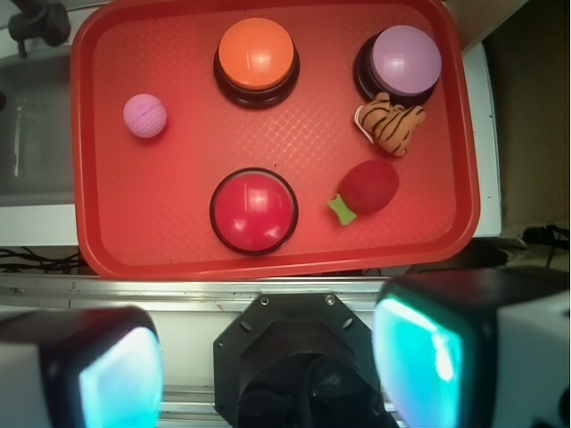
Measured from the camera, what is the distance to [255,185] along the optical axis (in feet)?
0.863

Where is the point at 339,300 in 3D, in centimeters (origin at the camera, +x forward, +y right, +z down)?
(27.6, 6.4, 7.7)

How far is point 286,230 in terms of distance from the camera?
10.84 inches

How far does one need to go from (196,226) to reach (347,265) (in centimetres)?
15.5

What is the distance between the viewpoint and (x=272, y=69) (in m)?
0.267

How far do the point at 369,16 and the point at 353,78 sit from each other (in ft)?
0.254

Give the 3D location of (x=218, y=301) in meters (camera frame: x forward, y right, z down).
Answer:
(0.286, -0.052, 0.081)

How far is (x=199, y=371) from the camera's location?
288 mm

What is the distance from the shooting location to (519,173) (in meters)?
0.289

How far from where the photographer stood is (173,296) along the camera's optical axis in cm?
28.6

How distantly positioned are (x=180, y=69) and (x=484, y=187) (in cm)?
35.0

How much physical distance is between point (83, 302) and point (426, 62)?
412 millimetres

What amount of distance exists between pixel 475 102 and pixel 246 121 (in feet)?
0.834

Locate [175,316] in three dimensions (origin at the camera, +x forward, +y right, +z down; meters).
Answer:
(0.289, -0.095, 0.098)

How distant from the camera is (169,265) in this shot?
0.295m

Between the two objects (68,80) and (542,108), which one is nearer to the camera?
(542,108)

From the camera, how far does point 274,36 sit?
26.5 cm

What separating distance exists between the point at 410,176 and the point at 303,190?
0.114 m

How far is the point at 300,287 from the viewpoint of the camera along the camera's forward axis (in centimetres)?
28.8
